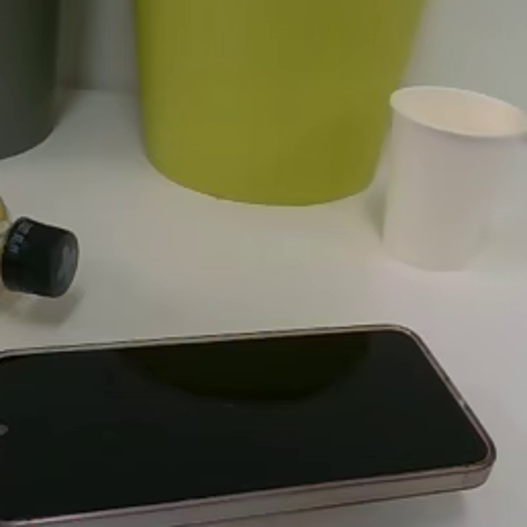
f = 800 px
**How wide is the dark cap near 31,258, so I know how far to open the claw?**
~3.0 centimetres

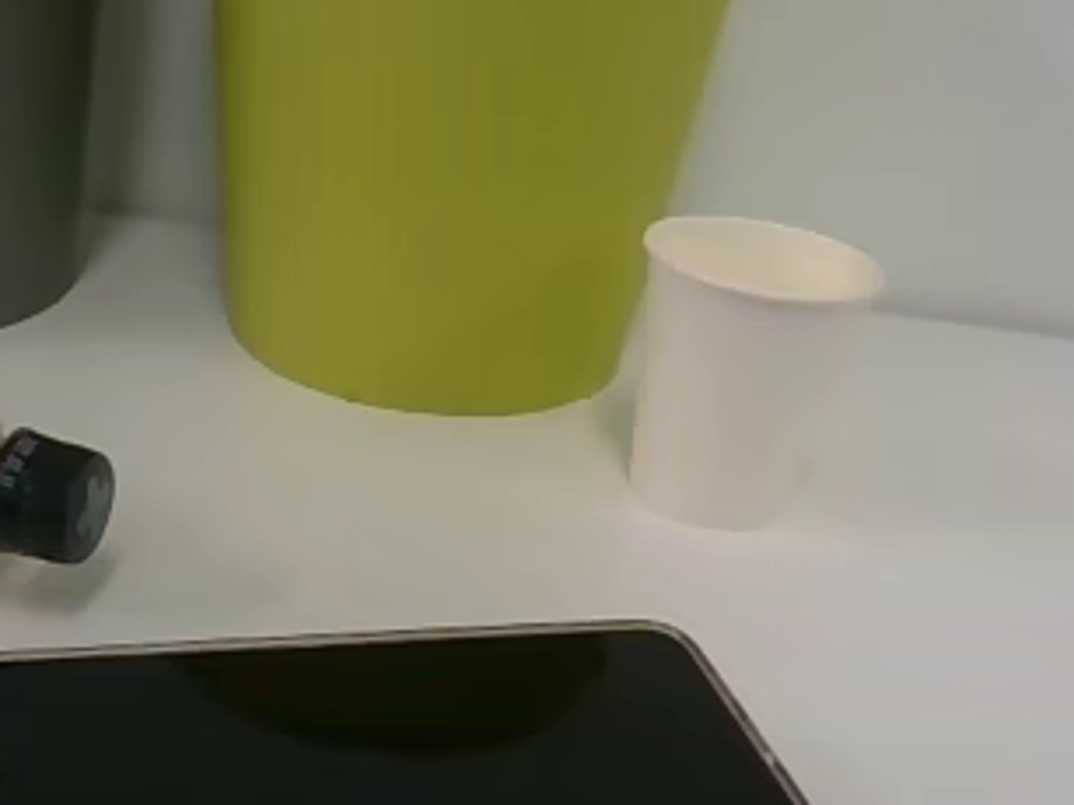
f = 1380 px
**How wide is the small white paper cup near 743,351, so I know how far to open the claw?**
~5.6 centimetres

